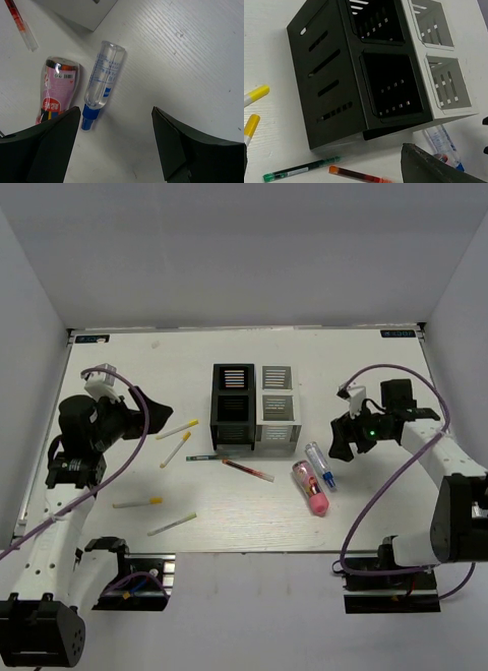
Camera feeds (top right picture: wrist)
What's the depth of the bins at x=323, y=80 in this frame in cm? Roughly 34cm from the viewpoint.
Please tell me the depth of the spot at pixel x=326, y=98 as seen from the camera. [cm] 34cm from the camera.
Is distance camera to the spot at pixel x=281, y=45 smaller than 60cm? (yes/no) yes
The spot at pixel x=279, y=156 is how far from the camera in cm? Roughly 35cm.
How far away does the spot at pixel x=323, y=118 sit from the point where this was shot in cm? Close to 35cm.
